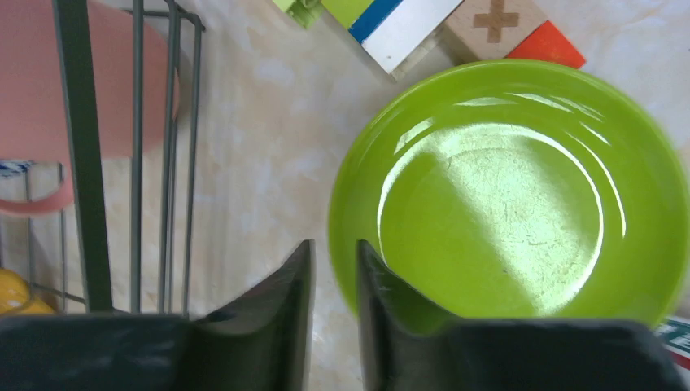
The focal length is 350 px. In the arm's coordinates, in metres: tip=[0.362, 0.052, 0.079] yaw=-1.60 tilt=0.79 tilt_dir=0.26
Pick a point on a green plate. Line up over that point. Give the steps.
Green plate: pixel (504, 195)
Going straight down, the gripper lands at: (349, 235)
Offset right in the picture ≈ 0.072 m
Offset up in the picture ≈ 0.020 m
Picture right, in the arm's axes = (cos(yaw), sin(yaw)) = (cos(-1.60), sin(-1.60)) = (-0.029, -1.000)
Picture up, in the arm's axes = (-sin(yaw), cos(yaw)) = (1.000, -0.029)
Move = offset right · picture right + offset up · picture up = 0.072 · (-0.029, -1.000) + 0.020 · (1.000, -0.029) = (0.018, -0.073) m
Target = tip + move = (0.362, 0.052) + (0.018, -0.073) = (0.380, -0.021) m
Distance to move = √(0.018² + (-0.073)²) = 0.075 m
Lined up to begin with (within 0.02 m)? 0.075 ≥ 0.02, so no
